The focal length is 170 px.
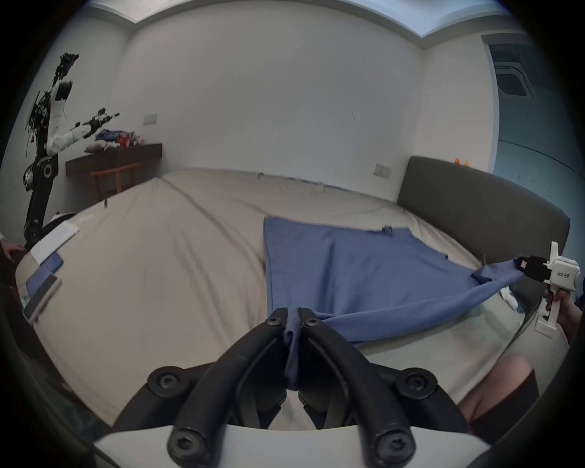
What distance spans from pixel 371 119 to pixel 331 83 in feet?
1.492

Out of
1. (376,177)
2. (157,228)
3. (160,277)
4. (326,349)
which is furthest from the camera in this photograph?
(376,177)

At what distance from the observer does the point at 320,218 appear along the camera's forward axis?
660mm

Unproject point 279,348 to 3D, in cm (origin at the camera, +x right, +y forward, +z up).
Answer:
(-0.7, 7.8, -6.0)

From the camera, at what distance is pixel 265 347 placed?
0.068m

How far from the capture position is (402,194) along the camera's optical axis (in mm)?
1410

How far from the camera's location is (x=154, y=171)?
4.048 ft

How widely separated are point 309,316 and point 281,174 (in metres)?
1.383

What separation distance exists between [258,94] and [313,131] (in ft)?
1.752

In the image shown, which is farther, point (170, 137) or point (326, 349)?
point (170, 137)

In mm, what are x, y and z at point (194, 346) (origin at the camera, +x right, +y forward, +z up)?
(-128, 173, -146)

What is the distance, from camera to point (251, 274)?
31.9 cm

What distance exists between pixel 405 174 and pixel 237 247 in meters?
1.647

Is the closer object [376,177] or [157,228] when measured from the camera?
[157,228]

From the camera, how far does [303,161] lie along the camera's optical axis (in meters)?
1.328

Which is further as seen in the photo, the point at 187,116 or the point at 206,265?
the point at 187,116

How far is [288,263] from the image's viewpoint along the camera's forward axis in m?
0.348

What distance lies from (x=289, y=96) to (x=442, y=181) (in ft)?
4.314

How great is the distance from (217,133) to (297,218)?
3.688ft

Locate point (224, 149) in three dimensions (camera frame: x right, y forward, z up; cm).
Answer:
(-55.2, 123.2, 69.2)

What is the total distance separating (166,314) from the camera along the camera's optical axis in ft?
0.649

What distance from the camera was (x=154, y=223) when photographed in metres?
0.405

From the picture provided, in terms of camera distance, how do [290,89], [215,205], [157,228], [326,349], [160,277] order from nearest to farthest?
[326,349]
[160,277]
[157,228]
[215,205]
[290,89]
